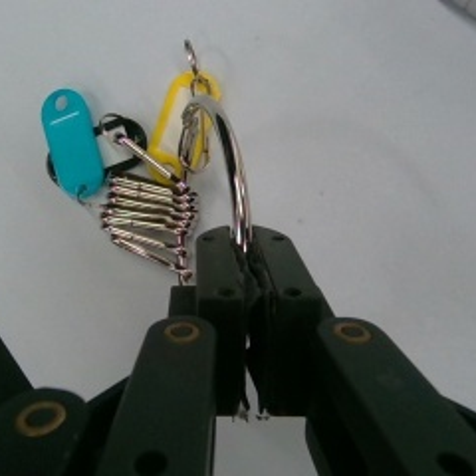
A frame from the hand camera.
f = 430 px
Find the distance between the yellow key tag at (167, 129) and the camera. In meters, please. The distance from the camera to the yellow key tag at (167, 129) is 0.179 meters.
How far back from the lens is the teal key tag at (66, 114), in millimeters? From the viewpoint of this photo, the teal key tag at (66, 114) is 185 millimeters away.
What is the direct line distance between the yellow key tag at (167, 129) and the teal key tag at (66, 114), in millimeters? The estimated distance from the teal key tag at (66, 114) to the yellow key tag at (167, 129) is 45 millimeters.
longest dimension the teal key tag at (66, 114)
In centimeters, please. The estimated length of the teal key tag at (66, 114) is 5.0 centimeters.
